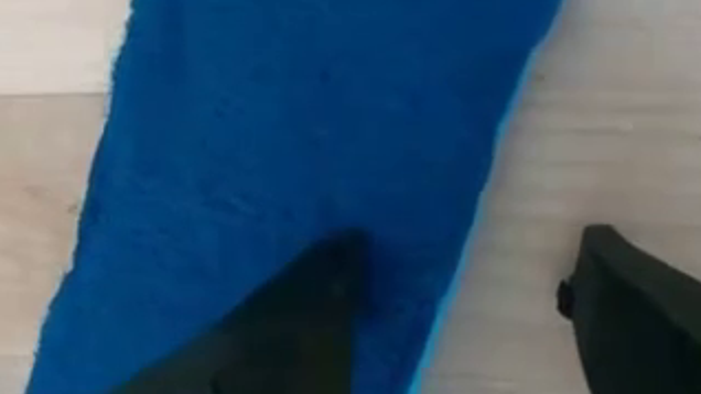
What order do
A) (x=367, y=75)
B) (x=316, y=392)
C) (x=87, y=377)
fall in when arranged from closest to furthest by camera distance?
(x=316, y=392) < (x=367, y=75) < (x=87, y=377)

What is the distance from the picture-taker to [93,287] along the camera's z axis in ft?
0.38

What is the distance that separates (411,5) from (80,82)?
0.06 meters

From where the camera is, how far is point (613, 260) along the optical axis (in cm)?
9.0

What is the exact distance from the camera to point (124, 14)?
0.11 metres

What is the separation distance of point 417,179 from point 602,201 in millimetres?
26

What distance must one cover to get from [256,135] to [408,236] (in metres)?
0.03

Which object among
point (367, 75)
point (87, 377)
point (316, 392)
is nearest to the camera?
point (316, 392)

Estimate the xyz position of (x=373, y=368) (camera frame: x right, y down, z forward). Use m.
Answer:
(0.004, 0.025, 0.107)

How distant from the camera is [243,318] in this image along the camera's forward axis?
0.249ft

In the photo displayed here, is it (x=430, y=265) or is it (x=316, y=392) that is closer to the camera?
(x=316, y=392)

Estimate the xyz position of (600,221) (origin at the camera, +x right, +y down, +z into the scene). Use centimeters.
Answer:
(3.5, 0.3, 9.7)

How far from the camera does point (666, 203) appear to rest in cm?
9.4

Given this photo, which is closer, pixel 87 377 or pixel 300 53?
pixel 300 53

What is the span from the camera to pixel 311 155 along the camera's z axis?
0.328ft

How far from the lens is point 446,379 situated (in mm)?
108

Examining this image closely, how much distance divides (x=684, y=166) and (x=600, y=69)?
1.7 cm

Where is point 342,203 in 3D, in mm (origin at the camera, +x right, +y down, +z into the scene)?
(-1, 1, 100)

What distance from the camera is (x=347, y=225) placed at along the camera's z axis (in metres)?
0.10

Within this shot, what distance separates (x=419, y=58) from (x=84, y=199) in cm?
5.9

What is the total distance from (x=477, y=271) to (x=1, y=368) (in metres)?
0.09

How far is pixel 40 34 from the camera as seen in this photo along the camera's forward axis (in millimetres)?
114

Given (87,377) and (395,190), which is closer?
(395,190)
